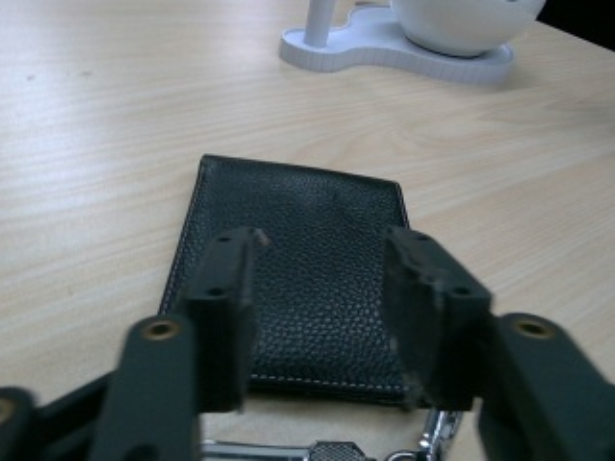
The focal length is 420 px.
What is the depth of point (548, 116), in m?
0.353
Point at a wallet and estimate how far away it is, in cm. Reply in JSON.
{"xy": [323, 212], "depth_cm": 18.5}
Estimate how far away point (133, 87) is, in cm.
27.6
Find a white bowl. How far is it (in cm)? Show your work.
Pixel: (460, 27)
Endpoints: (402, 28), (525, 28)
Size in pixels = 525 - 402 = 123 px
Physical size ≈ 10.3 cm
Distance from the camera = focal length * physical size / size in pixels = 420 * 10.3 / 123 = 35.2 cm
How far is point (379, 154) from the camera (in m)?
0.262
